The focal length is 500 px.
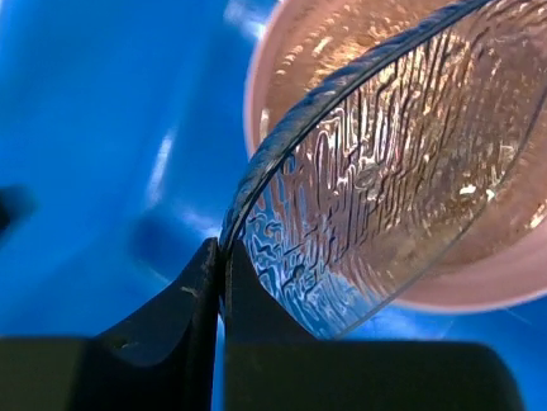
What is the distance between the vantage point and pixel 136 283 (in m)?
0.371

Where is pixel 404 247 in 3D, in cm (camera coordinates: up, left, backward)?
(-1.8, -5.6, -21.7)

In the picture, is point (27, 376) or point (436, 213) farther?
point (436, 213)

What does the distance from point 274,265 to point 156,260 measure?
0.223 m

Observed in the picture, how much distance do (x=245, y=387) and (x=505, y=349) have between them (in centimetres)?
31.8

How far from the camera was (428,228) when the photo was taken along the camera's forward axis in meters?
0.221

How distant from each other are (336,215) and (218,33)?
7.41 inches

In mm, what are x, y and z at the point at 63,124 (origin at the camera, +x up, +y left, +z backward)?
(41, 106, -244)

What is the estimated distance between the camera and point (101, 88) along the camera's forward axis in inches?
10.07

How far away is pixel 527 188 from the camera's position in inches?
9.72

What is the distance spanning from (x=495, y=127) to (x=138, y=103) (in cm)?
19.5

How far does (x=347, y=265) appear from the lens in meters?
0.196

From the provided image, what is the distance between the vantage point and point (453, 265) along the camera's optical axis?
267mm

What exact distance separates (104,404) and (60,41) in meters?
0.211

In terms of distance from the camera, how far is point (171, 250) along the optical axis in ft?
1.190

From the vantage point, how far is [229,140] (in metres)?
0.331

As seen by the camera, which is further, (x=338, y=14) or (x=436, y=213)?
(x=338, y=14)

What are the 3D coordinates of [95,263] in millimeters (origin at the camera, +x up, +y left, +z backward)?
(-41, 128, -353)

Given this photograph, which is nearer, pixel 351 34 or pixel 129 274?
pixel 351 34

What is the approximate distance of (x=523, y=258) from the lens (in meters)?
0.256

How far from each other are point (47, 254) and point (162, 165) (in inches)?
3.89

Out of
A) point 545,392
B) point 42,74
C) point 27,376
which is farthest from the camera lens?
point 545,392

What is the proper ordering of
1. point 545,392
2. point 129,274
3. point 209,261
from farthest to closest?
point 129,274 > point 545,392 > point 209,261
